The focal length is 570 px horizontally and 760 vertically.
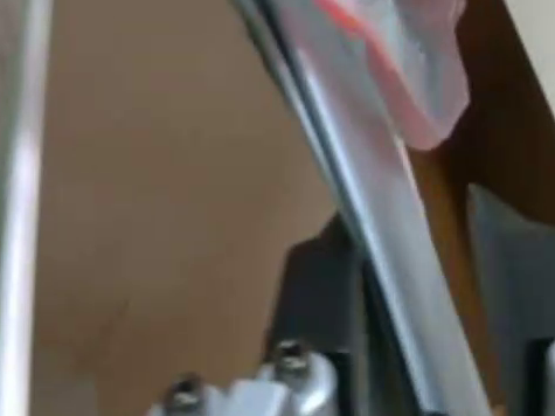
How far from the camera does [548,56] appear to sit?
15.08 inches

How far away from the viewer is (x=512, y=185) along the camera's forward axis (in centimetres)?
70.1

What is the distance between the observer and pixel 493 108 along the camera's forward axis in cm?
74.1

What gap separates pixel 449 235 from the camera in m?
0.641

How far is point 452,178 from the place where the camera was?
70.6 centimetres
